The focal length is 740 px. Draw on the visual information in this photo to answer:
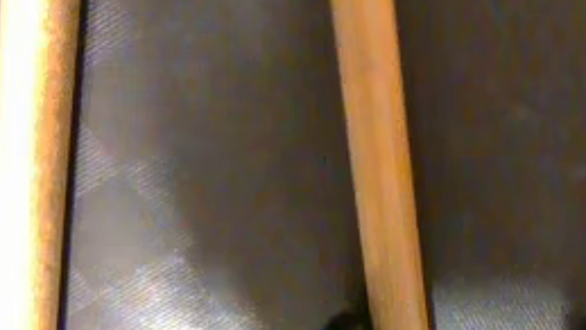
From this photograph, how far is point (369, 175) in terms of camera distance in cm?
9.0

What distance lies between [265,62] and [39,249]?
3.7cm

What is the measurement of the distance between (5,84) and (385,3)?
1.78 inches

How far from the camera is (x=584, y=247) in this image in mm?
90

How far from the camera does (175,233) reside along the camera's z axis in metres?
0.100

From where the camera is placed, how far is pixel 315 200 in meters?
0.095

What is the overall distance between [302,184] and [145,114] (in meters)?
0.021

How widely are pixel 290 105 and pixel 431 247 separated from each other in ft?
0.083

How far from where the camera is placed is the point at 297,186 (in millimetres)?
95

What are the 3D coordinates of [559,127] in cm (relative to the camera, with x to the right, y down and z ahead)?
(3.3, -0.4, 8.6)

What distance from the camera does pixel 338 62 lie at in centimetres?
8.8

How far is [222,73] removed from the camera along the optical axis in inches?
3.63

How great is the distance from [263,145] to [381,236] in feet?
0.060

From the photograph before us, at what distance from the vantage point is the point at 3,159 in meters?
0.098

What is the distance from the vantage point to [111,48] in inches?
3.69

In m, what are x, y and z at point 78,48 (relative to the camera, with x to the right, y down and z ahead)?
(-0.025, -0.014, 0.095)

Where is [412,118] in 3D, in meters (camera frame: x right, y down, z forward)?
(0.015, -0.006, 0.089)

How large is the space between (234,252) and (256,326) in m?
0.011
